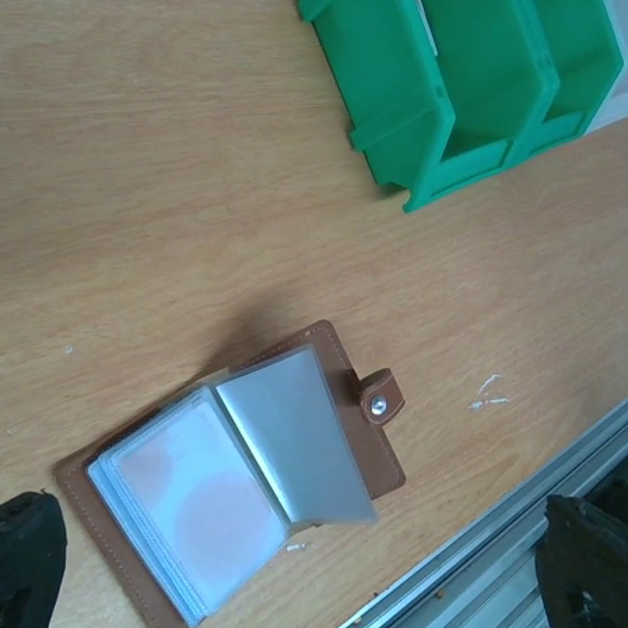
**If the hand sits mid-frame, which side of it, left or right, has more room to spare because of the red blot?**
right

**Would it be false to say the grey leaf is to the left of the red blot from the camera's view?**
yes

